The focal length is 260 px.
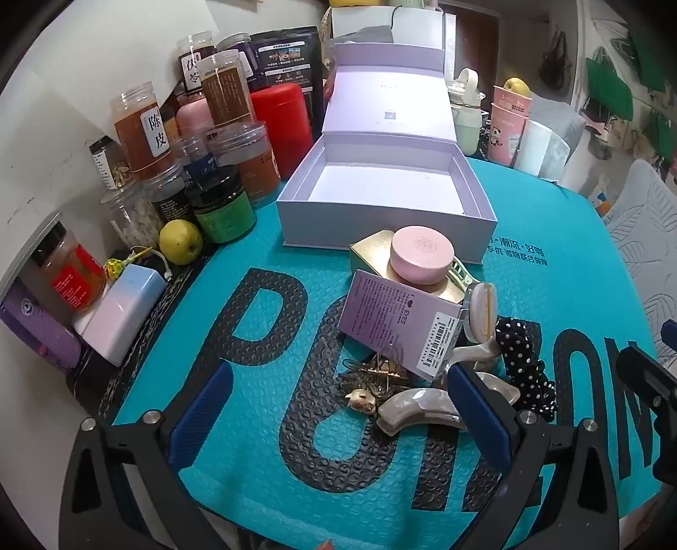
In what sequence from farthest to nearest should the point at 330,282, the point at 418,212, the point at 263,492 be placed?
the point at 330,282 > the point at 418,212 > the point at 263,492

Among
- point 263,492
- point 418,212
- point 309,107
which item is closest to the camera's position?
point 263,492

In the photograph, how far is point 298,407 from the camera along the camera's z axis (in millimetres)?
175

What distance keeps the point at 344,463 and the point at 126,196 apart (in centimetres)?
38.1

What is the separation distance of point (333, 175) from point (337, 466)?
381 millimetres

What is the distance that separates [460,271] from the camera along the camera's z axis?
22.6 centimetres

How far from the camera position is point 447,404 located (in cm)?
13.9

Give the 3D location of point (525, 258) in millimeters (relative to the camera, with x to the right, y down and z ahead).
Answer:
(232, -34, 257)

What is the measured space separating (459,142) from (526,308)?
1.249 feet

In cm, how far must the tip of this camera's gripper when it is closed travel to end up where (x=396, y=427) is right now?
6.8

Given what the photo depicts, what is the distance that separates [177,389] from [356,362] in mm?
159

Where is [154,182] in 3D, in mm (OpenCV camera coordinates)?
(-221, -126, 239)

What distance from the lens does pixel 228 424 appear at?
0.543 ft

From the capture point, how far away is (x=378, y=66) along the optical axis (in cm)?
39.3

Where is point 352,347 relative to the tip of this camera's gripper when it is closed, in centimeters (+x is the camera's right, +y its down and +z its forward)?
(1.3, 1.4, 7.6)

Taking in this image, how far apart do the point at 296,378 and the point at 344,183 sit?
289 mm

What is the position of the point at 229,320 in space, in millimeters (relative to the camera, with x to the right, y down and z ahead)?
(-100, 32, 228)

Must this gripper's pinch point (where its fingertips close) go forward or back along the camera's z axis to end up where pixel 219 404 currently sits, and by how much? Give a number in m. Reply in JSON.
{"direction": "back", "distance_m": 0.039}

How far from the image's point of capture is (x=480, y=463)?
0.13 m

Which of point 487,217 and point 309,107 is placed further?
point 309,107

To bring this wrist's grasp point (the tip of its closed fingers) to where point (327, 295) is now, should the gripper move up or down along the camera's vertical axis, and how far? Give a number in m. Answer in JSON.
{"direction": "up", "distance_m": 0.027}

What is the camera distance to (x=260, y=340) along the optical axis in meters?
0.21

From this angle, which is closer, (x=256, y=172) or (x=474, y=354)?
(x=474, y=354)

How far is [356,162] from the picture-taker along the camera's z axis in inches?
16.10

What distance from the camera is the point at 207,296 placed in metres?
0.25

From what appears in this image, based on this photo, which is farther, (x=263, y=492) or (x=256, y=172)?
(x=256, y=172)

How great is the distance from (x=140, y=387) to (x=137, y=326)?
7.1 centimetres
